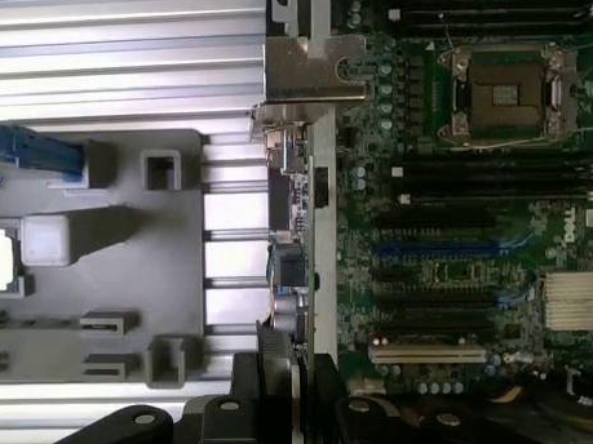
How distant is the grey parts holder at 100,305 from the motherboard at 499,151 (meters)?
Approximately 0.340 m.
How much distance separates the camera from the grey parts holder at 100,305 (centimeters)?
Approximately 42.3 cm.
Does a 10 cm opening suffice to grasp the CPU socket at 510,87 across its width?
Yes.
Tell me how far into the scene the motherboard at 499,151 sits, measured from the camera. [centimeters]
Approximately 38.5 cm.
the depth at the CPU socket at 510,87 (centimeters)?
Approximately 38.2 cm.
